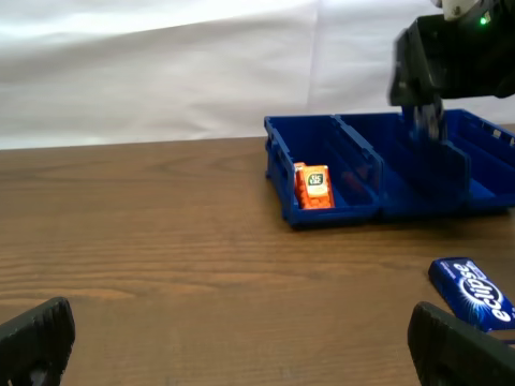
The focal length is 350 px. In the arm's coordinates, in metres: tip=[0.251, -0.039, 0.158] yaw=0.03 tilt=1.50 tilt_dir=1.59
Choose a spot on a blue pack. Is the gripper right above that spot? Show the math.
Blue pack: pixel (479, 301)
Spot straight below the gripper: below the image
Offset right in the image ≈ 0.189 m
Offset up in the image ≈ 0.139 m
Image right, in the arm's axes = (cos(yaw), sin(yaw)) = (cos(0.03), sin(0.03)) = (1.000, 0.030)
Image up, in the arm's axes = (-sin(yaw), cos(yaw)) = (-0.030, 1.000)
Move = offset right * image right + offset up * image up = 0.189 * (1.000, 0.030) + 0.139 * (-0.030, 1.000) = (0.185, 0.145) m
Goal = tip + move = (0.251, -0.039) + (0.185, 0.145) = (0.436, 0.106) m
Length of the move = sqrt(0.185^2 + 0.145^2) = 0.235 m
Lined up (within 0.02 m)? 0.235 >= 0.02, so no
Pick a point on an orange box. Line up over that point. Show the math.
Orange box: pixel (313, 182)
Spot straight below the gripper: below the image
Offset right in the image ≈ 0.076 m
Offset up in the image ≈ 0.291 m
Image right, in the arm's axes = (cos(yaw), sin(yaw)) = (cos(0.03), sin(0.03)) = (1.000, 0.030)
Image up, in the arm's axes = (-sin(yaw), cos(yaw)) = (-0.030, 1.000)
Move = offset right * image right + offset up * image up = 0.076 * (1.000, 0.030) + 0.291 * (-0.030, 1.000) = (0.067, 0.293) m
Goal = tip + move = (0.251, -0.039) + (0.067, 0.293) = (0.318, 0.254) m
Length of the move = sqrt(0.067^2 + 0.293^2) = 0.301 m
Lined up before the move (within 0.02 m)? 0.301 >= 0.02, so no
